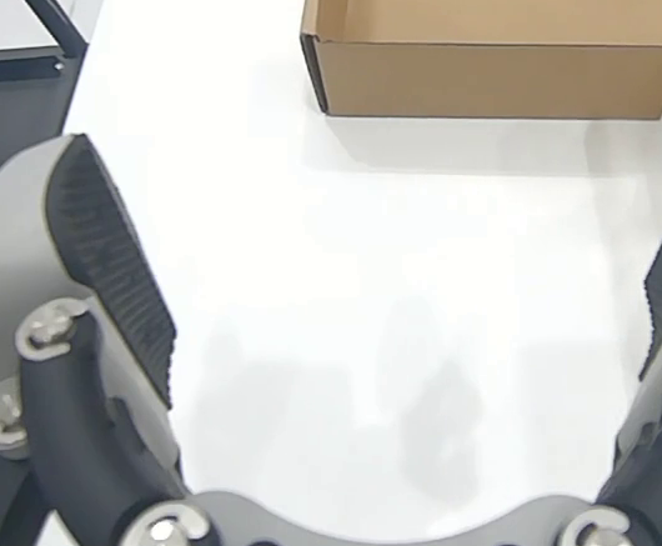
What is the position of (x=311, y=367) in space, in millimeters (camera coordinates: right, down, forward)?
(-9, 43, 290)

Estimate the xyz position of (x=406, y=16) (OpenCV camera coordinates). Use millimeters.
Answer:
(47, -158, 352)

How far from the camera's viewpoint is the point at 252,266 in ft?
1.012

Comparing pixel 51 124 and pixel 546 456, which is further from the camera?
pixel 51 124

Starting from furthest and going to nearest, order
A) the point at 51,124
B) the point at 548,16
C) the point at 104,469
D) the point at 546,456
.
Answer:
the point at 51,124 > the point at 548,16 > the point at 546,456 > the point at 104,469

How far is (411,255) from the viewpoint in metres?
0.303

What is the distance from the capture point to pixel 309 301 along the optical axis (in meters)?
0.300

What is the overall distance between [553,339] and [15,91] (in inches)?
21.38

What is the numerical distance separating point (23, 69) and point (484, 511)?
0.579 m

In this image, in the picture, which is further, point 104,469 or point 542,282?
point 542,282

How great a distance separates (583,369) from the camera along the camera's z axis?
278 millimetres

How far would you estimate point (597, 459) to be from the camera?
0.875ft

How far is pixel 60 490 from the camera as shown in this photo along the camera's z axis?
0.077m

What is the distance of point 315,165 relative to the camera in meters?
0.323

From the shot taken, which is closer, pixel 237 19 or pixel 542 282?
pixel 542 282

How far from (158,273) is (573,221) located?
211mm

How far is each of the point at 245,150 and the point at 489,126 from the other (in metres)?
0.136

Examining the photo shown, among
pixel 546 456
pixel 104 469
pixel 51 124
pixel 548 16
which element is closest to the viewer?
pixel 104 469

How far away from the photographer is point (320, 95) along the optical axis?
312 mm

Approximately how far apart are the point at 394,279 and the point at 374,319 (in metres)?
0.022

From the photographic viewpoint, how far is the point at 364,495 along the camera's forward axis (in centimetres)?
27.2

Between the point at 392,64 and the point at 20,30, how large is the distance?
1.041 metres

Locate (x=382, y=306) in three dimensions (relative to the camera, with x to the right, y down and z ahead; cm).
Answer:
(2.5, 1.6, 29.6)
